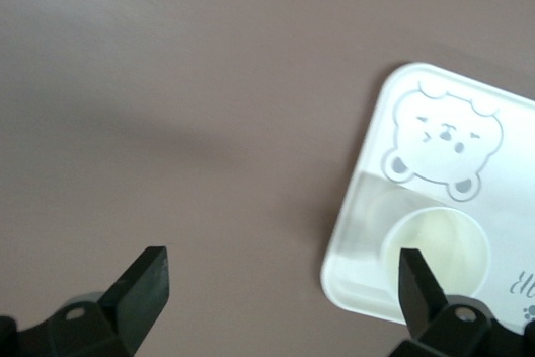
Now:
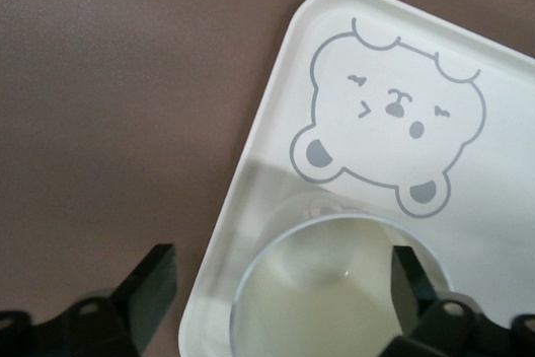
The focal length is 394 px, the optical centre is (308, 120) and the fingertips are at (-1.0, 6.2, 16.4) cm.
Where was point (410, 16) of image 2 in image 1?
[455, 78]
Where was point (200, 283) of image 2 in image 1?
[331, 245]
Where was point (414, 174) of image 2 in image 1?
[458, 175]
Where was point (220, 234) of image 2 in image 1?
[343, 217]
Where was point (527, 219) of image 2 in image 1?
[530, 200]
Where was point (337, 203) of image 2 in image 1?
[412, 195]
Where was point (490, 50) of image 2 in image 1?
[505, 96]
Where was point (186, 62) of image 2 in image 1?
[318, 113]
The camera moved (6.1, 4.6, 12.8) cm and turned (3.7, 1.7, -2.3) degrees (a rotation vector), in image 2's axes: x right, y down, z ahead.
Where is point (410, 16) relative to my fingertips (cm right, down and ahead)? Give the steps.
In image 1: (455, 78)
Lens distortion: small
With the camera's turn undone = (455, 78) rotated by (-3.7, -1.7, 2.3) degrees = (442, 109)
Shift in y = 109 - 16 = 93 px
Pixels from centre = 109 - 120 = -11 px
Depth = (focal length * move down - pixels from centre * move ahead) / shift = (394 * 4.6 - (-11) * 12.8) / 93 = (1812.4 - (-140.8)) / 93 = 1953.2 / 93 = 21.0 cm
Right of the camera = (x - centre x) * depth / focal length = (410 - 308) * 21.0 / 394 = 5.4 cm
Down from the camera = (y - centre y) * depth / focal length = (16 - 120) * 21.0 / 394 = -5.5 cm
From the fingertips = (right, down, depth) - fingertips = (5.4, -5.5, 21.0) - (-1.0, 6.2, 16.4) = (6.4, -11.7, 4.6) cm
If I closed now, would that point be between the fingertips? no
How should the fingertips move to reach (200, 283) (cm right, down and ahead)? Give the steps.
In image 1: (331, 245)
Lens distortion: small
With the camera's turn undone = (331, 245) rotated by (-3.7, -1.7, 2.3) degrees = (314, 274)
Shift in x = 314 - 200 = 114 px
Pixels from centre = 314 - 308 = 6 px
Depth = (focal length * move right - pixels from centre * move ahead) / shift = (394 * 6.1 - 6 * 12.8) / 114 = (2403.4 - 76.8) / 114 = 2326.6 / 114 = 20.4 cm
Right of the camera = (x - centre x) * depth / focal length = (200 - 308) * 20.4 / 394 = -5.6 cm
Down from the camera = (y - centre y) * depth / focal length = (283 - 120) * 20.4 / 394 = 8.4 cm
From the fingertips = (right, down, depth) - fingertips = (-5.6, 8.4, 20.4) - (-1.0, 6.2, 16.4) = (-4.6, 2.2, 4.0) cm
If I closed now, would that point be between the fingertips? no
